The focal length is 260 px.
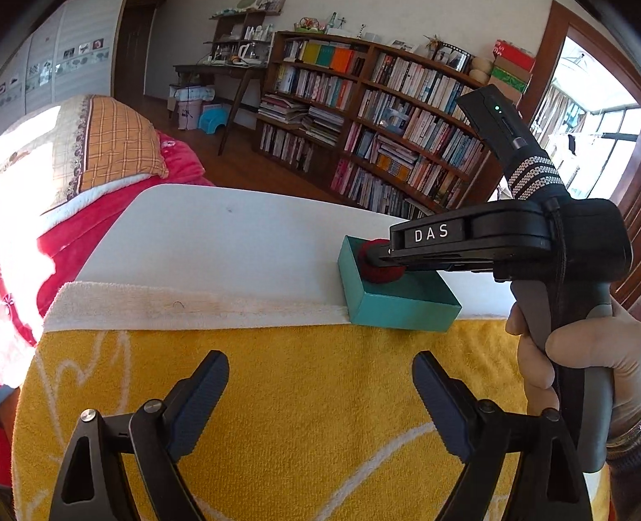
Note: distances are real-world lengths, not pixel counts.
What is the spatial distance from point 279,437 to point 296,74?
2030mm

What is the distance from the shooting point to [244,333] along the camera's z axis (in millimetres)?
153

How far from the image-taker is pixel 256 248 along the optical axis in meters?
0.23

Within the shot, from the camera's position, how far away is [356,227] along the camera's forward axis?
297 millimetres

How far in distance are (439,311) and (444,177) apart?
1359 mm

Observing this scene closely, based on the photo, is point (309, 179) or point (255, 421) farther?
point (309, 179)

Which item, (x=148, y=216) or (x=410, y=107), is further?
(x=410, y=107)

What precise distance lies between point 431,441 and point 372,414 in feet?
0.16

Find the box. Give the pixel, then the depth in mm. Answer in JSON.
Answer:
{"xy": [399, 308], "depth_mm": 168}

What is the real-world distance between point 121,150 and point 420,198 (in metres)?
1.47

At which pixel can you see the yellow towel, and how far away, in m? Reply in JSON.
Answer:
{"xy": [295, 385], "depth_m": 0.137}

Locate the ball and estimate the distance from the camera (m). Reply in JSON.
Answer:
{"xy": [382, 273], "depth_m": 0.177}

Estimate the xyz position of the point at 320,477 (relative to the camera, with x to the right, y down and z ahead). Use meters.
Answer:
(0.000, 0.113, 0.098)

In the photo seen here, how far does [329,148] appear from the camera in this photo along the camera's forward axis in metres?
1.59

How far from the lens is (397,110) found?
1.25m

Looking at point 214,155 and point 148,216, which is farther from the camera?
point 214,155

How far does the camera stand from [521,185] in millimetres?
88

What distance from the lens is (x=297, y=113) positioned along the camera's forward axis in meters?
1.62

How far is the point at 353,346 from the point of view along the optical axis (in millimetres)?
167

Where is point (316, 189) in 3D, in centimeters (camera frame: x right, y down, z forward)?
(-2.4, -50.3, 175.4)

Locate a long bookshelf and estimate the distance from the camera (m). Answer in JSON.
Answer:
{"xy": [378, 128], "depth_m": 1.348}
